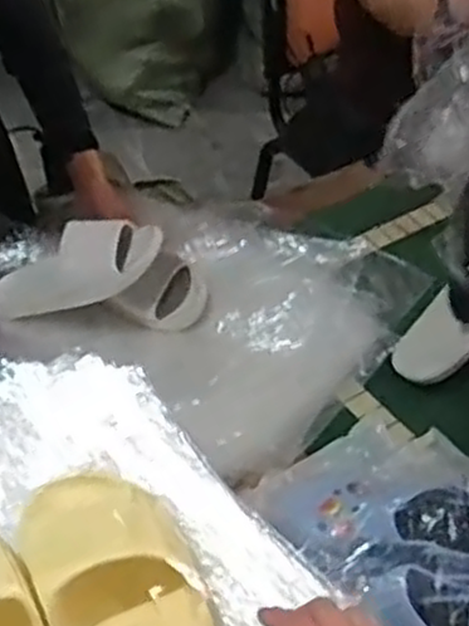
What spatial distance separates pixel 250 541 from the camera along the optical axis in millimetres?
628

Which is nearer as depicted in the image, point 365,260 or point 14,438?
point 14,438

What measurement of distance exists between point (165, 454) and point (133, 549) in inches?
5.12

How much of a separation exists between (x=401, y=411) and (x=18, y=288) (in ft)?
1.782

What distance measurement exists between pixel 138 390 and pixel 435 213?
2.696 ft

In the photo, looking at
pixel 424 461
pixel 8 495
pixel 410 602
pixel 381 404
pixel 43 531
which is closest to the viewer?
pixel 43 531

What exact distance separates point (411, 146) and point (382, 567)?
2.390 feet

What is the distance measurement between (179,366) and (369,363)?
259 mm

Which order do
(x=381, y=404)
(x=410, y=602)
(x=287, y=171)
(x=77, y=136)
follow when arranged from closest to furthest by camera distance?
1. (x=410, y=602)
2. (x=381, y=404)
3. (x=77, y=136)
4. (x=287, y=171)

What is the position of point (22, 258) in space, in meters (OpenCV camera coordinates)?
(-0.315, -0.080, 1.307)

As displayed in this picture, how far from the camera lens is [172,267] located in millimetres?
1209

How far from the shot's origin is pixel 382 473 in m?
0.961

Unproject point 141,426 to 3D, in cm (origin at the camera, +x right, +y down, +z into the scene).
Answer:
(-7.6, 9.3, 69.7)

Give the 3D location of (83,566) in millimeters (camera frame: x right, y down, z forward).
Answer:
(-99, 166, 555)

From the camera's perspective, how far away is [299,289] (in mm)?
1178

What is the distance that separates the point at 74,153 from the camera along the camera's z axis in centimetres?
123.0

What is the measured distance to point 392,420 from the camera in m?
1.088

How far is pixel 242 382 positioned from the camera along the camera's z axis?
106.0 cm

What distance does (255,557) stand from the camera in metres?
0.615

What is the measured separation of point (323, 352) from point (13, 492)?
0.566m

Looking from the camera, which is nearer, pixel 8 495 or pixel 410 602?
pixel 8 495

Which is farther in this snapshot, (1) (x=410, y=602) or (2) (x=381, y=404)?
(2) (x=381, y=404)

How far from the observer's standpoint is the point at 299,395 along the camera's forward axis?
1.095m
